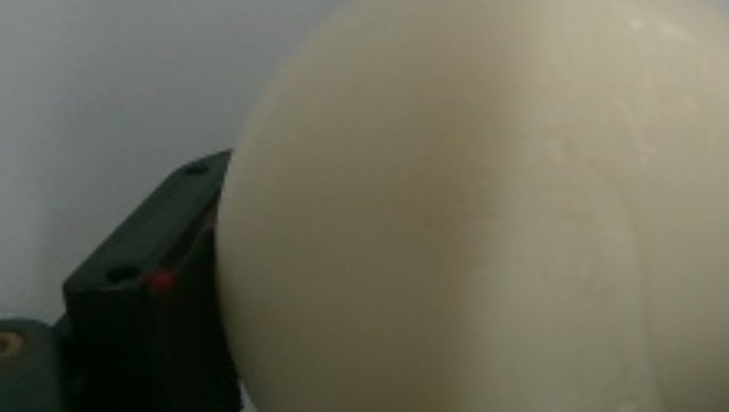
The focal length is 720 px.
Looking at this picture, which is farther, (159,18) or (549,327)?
(159,18)

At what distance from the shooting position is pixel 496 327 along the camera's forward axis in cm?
6.9

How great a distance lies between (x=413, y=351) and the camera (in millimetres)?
72

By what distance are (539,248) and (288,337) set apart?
28 millimetres

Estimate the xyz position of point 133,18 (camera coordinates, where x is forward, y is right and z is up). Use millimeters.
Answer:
(106, -33, 27)

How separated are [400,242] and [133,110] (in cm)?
5.7

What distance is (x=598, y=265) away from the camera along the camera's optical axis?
6.7cm

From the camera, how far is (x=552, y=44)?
6.4 centimetres

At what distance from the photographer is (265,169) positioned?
0.075m

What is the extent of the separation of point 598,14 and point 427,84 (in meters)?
0.017

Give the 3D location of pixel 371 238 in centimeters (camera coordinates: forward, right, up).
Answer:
(7.1, 0.1, -0.3)

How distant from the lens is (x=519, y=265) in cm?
6.7

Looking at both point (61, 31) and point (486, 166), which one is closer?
point (486, 166)

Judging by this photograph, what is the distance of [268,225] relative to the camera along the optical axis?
0.076m

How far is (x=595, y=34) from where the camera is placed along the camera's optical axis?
0.212 feet

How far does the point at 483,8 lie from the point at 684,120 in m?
0.022

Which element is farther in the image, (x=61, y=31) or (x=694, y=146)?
(x=61, y=31)

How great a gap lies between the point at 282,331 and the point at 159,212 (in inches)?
0.79

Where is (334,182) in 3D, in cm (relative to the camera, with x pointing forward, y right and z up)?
(7.1, -0.3, 0.2)

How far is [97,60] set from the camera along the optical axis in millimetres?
108
